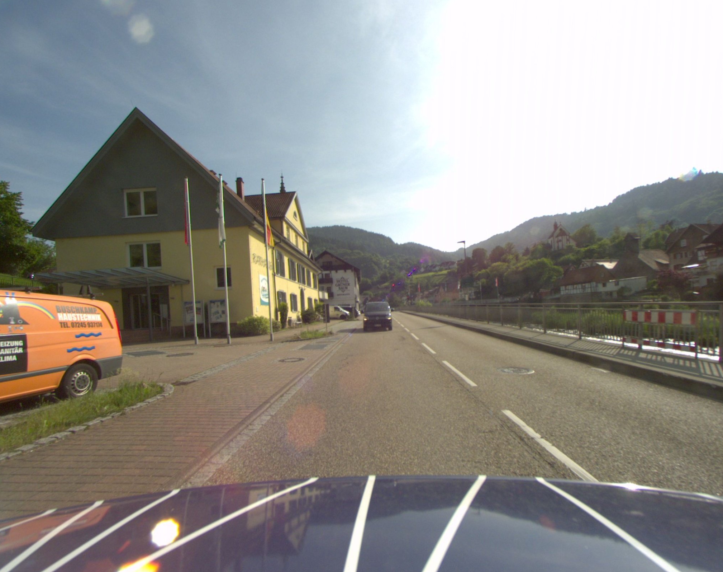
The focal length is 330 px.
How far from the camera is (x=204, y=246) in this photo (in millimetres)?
20510

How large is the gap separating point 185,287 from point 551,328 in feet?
65.3

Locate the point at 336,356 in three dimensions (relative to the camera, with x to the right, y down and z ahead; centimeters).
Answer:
(-85, 250, 1137)

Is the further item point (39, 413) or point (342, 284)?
point (342, 284)

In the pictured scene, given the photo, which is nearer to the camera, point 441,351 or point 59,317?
point 59,317

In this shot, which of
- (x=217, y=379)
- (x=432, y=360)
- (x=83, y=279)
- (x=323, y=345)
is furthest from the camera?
(x=83, y=279)

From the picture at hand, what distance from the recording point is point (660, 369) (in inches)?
247

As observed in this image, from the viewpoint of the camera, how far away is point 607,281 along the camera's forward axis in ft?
246

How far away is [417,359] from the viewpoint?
988cm

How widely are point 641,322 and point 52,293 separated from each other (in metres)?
32.9

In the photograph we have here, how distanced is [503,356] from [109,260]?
75.4 feet

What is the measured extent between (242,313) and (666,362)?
1924cm

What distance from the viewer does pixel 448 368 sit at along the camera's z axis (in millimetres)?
8276

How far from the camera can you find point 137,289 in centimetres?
2058

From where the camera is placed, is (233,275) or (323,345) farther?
(233,275)

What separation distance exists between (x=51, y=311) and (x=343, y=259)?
61095 millimetres

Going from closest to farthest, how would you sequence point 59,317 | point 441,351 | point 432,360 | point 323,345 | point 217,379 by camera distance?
1. point 59,317
2. point 217,379
3. point 432,360
4. point 441,351
5. point 323,345

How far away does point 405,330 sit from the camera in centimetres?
2123

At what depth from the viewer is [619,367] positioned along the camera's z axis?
681 cm

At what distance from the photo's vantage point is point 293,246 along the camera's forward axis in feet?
96.8

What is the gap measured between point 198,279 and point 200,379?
13.8 metres

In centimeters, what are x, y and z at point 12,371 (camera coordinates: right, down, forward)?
(-497, 124, 475)

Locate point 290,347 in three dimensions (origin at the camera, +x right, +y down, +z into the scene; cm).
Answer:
(-306, 270, 1418)
